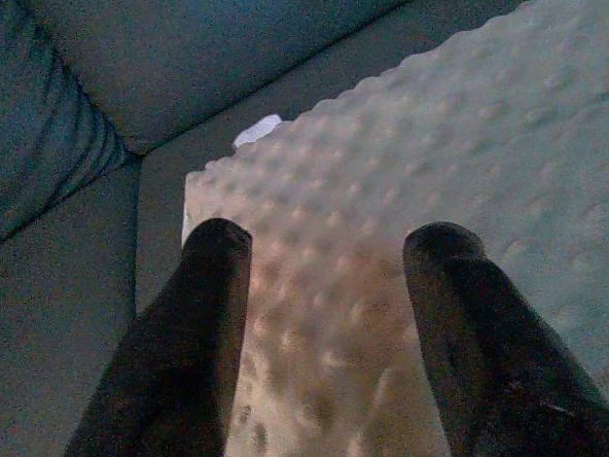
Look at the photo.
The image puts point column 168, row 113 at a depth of 41.6 centimeters.
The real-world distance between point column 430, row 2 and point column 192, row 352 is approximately 41.7 centimeters.
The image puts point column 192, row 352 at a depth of 6.1 centimeters.
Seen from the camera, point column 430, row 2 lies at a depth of 38.3 centimeters.
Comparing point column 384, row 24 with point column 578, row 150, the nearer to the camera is point column 578, row 150.
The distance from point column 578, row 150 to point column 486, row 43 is 8.2 centimeters.
